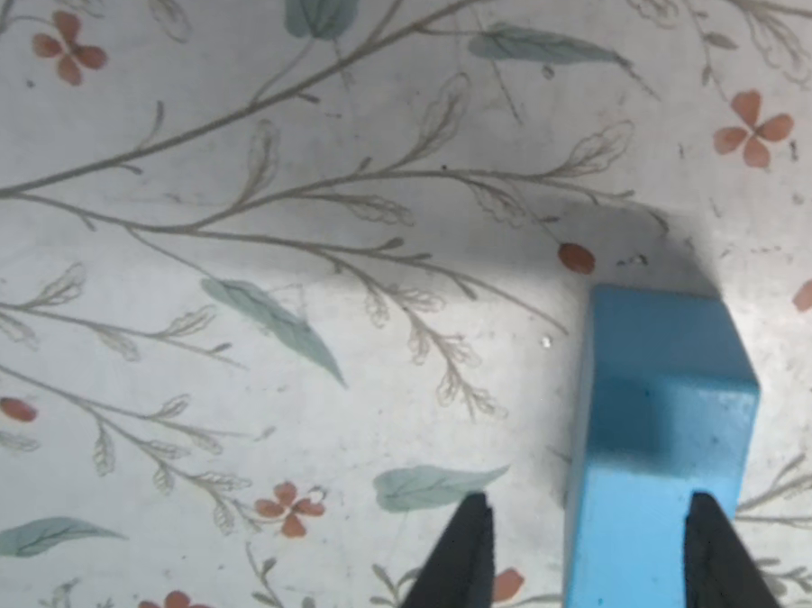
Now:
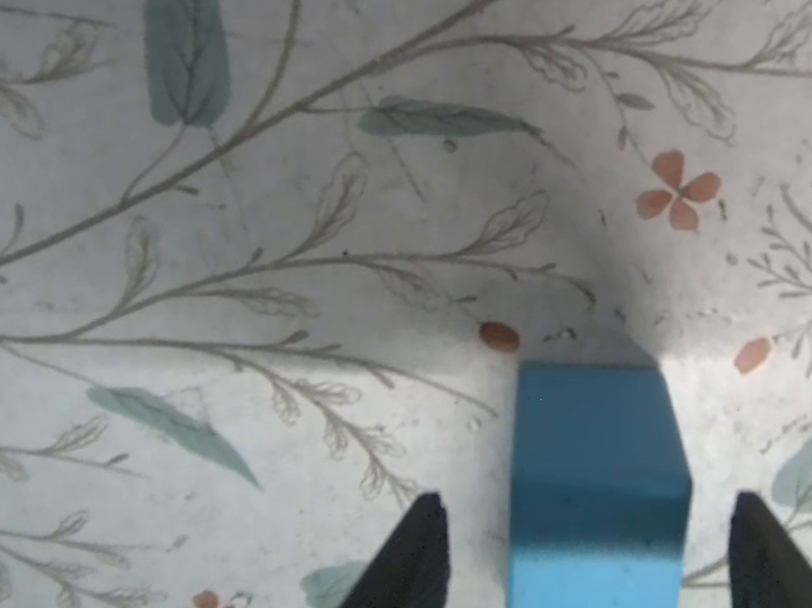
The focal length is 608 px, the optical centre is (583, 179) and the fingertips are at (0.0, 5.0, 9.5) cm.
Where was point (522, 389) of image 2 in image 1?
[593, 310]
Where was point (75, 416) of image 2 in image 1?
[188, 304]
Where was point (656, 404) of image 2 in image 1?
[716, 335]
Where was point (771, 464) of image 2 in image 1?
out of view
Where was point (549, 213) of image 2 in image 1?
[632, 142]
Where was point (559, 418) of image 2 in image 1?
[626, 341]
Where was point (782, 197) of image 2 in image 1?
out of view
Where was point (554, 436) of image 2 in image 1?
[620, 358]
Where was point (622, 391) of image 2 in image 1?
[685, 319]
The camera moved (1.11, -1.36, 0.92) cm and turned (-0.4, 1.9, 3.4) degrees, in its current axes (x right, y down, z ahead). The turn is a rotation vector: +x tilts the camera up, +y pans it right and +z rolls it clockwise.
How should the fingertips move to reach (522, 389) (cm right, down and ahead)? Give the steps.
In image 1: (593, 310)
Lens distortion: small
Without the rotation = (593, 310) rotated by (0.4, -1.9, -3.4) degrees = (580, 305)
Parallax in y = 305 − 389 = -84 px
Pixels from centre = 305 − 179 = 126 px
Depth = (focal length × move down − pixels from centre × move ahead) / parallax = (608 × (-1.36) − 126 × 0.92) / (-84) = (-826.88 − 115.92) / (-84) = -942.8 / (-84) = 11.2 cm
Right of the camera ≈ -1.1 cm
Down from the camera ≈ 3.6 cm
Offset = (right, down, depth) − fingertips = (-1.1, 3.6, 11.2) − (0.0, 5.0, 9.5) = (-1.1, -1.4, 1.7) cm
If I closed now, would that point be between the fingertips? no
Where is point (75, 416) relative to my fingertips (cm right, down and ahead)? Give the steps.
In image 1: (188, 304)
Lens distortion: small
Without the rotation = (188, 304) rotated by (0.4, -1.9, -3.4) degrees = (168, 327)
Parallax in x = 168 − 75 = 93 px
Pixels from centre = 168 − 583 = -415 px
Depth = (focal length × move right − pixels from centre × move ahead) / parallax = (608 × 1.11 − (-415) × 0.92) / 93 = (674.88 − (-381.8)) / 93 = 1056.68 / 93 = 11.4 cm
Right of the camera ≈ -9.6 cm
Down from the camera ≈ 4.2 cm
Offset = (right, down, depth) − fingertips = (-9.6, 4.2, 11.4) − (0.0, 5.0, 9.5) = (-9.6, -0.8, 1.9) cm
If I closed now, would that point be between the fingertips? no
